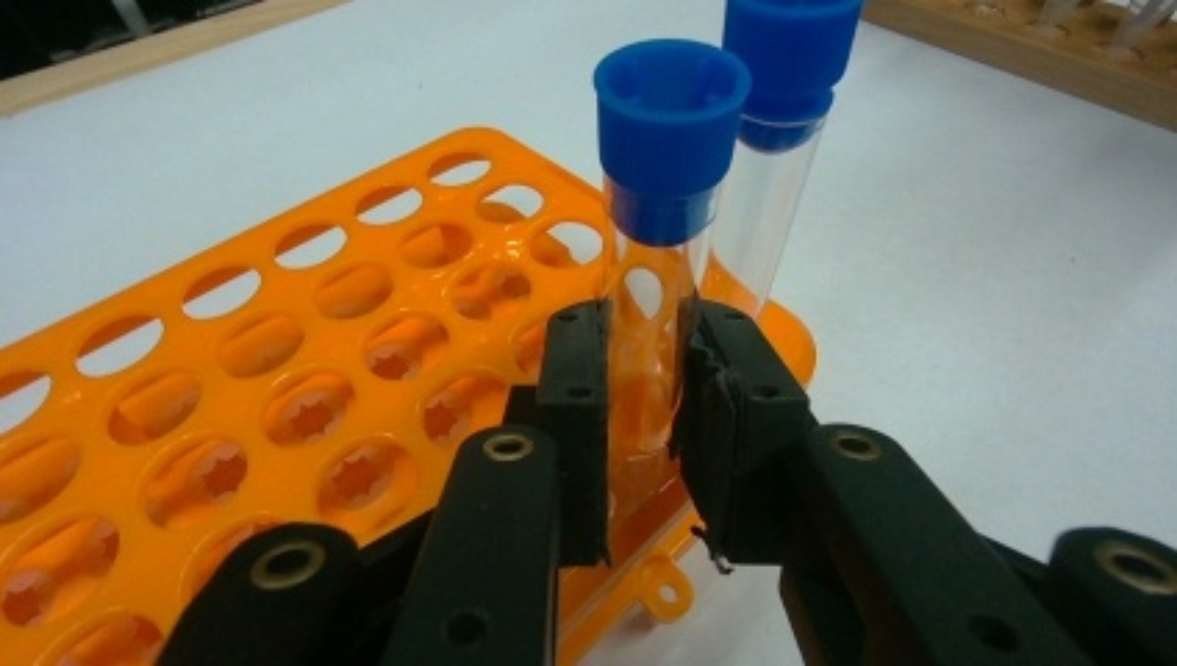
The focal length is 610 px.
The overall length of the blue cap works out to 2.1 cm.
From the image, the width of the blue cap is estimated at 1.3 cm.
Given the blue cap and the orange rack, the farther one from the lens is the orange rack.
